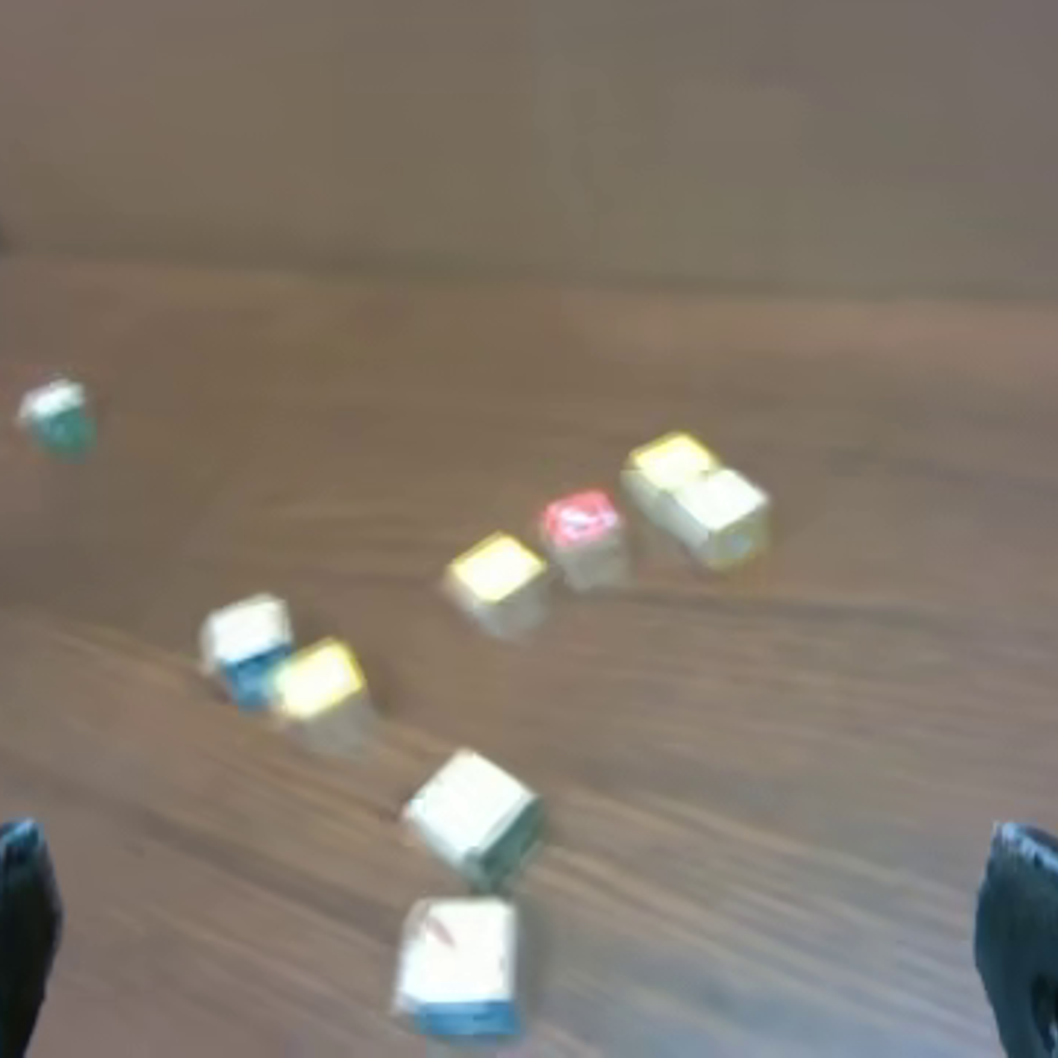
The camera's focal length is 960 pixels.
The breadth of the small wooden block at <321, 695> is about 3.7 cm.
